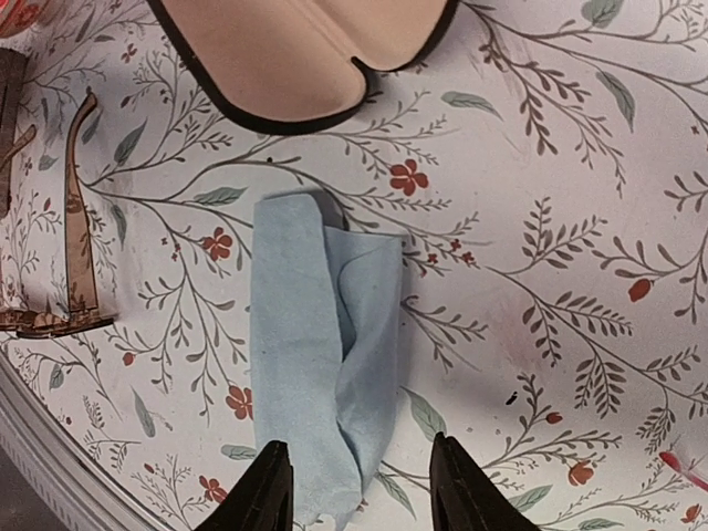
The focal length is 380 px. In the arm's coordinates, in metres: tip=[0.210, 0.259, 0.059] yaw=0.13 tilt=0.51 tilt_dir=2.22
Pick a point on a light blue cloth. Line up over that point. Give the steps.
Light blue cloth: at (325, 284)
Spot straight below the gripper: (392, 398)
Offset right in the image ≈ -0.025 m
Offset up in the image ≈ 0.045 m
Image right, in the arm's axes = (cos(yaw), sin(yaw)) = (cos(0.13), sin(0.13)) = (0.992, 0.130)
Image up, in the arm's axes = (-sin(yaw), cos(yaw)) = (-0.130, 0.992)
Move = offset right × image right + offset up × image up = -0.025 × (0.992, 0.130) + 0.045 × (-0.130, 0.992) = (-0.031, 0.041) m
New position = tip + move = (0.210, 0.259) + (-0.031, 0.041) = (0.179, 0.300) m
Length of the move = √((-0.031)² + 0.041²) = 0.051 m
Lined up before the move (within 0.02 m)? 0.051 ≥ 0.02, so no
